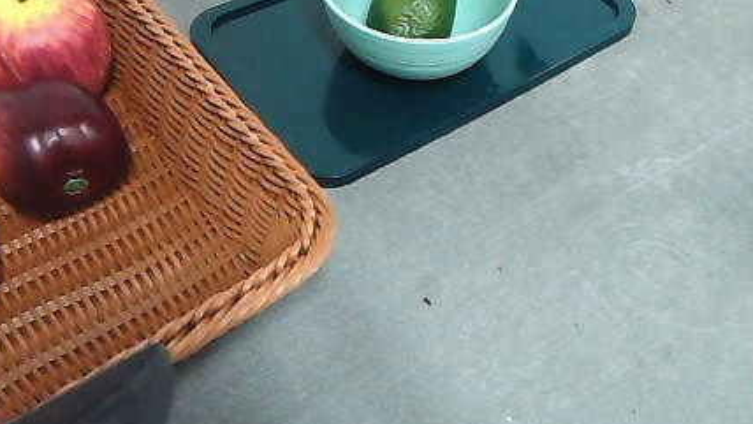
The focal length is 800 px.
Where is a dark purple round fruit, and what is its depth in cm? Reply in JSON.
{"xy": [53, 146], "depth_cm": 36.7}
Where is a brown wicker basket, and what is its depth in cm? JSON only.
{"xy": [229, 220], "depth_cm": 40.3}
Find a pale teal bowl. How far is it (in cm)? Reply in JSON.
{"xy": [481, 25], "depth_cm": 49.4}
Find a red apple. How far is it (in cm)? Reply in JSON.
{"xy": [36, 30], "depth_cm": 39.3}
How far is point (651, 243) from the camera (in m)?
0.434
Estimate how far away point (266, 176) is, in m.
0.373
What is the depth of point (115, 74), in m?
0.448
